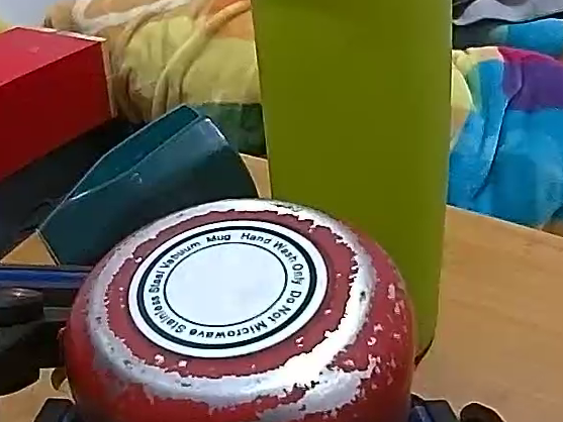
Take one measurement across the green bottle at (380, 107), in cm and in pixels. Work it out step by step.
Physical size ≈ 5.8 cm
Edges: (264, 110), (449, 106)
Size in pixels = √((449 − 264)² + (110 − 106)²) = 185 px
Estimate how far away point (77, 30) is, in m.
0.656
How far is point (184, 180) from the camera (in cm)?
26.5
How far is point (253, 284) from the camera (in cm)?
10.0
